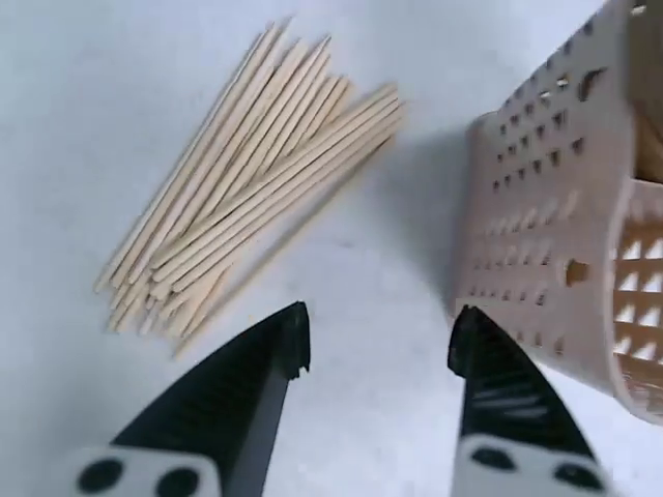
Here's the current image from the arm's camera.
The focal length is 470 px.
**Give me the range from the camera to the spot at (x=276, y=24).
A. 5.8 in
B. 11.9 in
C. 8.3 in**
B

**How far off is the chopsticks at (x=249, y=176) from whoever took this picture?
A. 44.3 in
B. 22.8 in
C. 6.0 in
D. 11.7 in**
D

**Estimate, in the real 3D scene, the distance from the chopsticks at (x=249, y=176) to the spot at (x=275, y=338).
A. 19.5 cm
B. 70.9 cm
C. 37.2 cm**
A

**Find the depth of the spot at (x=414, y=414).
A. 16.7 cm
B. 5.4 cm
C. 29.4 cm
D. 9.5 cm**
C

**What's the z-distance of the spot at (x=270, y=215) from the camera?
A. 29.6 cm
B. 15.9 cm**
A

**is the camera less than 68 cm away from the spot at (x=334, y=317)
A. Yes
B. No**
A

